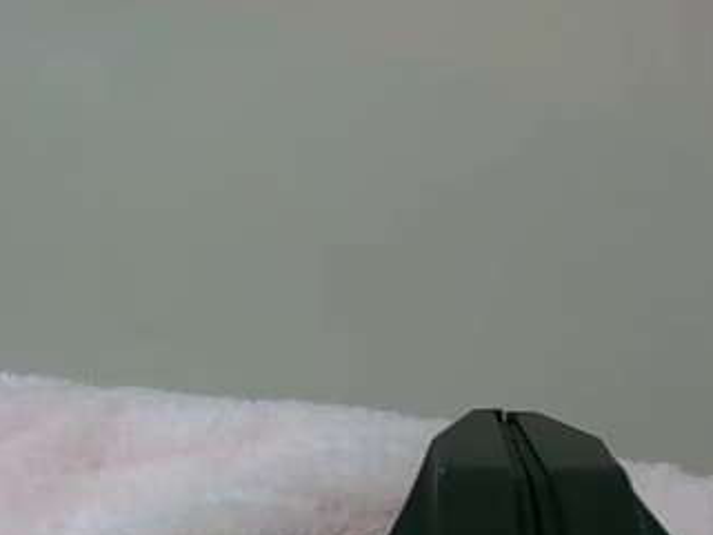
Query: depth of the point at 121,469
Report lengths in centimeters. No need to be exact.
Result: 14cm
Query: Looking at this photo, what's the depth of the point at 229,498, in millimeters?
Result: 116mm
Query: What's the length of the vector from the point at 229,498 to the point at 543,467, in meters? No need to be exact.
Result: 0.05m
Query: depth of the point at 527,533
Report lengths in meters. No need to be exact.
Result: 0.07m
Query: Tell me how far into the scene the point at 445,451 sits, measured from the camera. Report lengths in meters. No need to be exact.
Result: 0.08m
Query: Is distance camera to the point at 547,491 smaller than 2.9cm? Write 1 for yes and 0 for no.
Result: 0
